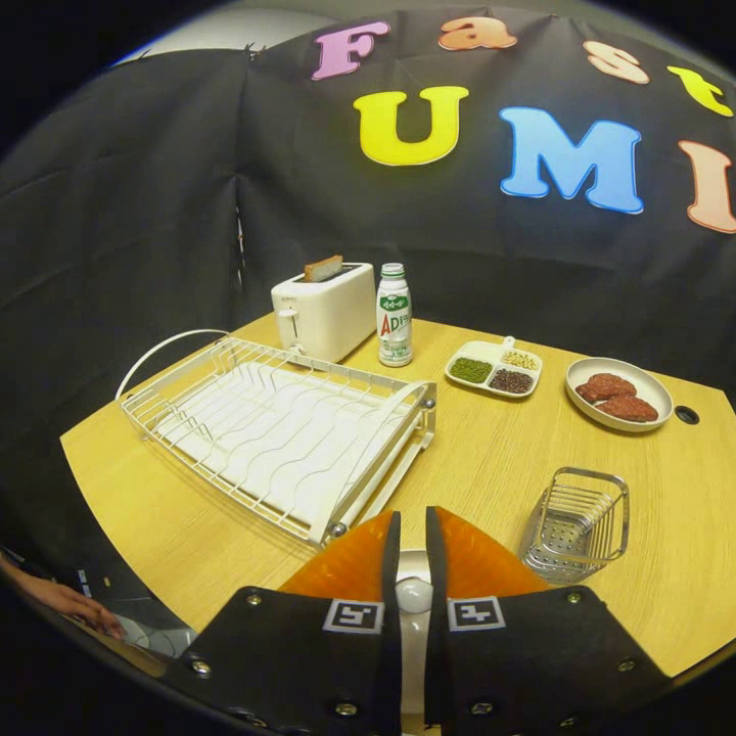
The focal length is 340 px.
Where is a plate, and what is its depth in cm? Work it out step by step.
Location: (484, 351)
Opposite edges: (456, 352), (540, 376)
Apparent size = √((540 - 456)² + (376 - 352)²) = 87 px
Physical size ≈ 16.1 cm
Depth = focal length × physical size / apparent size = 340 × 16.1 / 87 = 62.9 cm
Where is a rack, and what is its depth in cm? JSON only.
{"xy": [302, 430], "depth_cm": 42.7}
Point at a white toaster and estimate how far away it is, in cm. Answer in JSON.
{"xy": [324, 310], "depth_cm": 51.9}
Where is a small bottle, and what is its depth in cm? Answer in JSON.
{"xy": [393, 289], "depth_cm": 51.3}
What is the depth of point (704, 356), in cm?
65.3
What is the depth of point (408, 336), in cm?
57.6
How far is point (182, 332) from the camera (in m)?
0.850
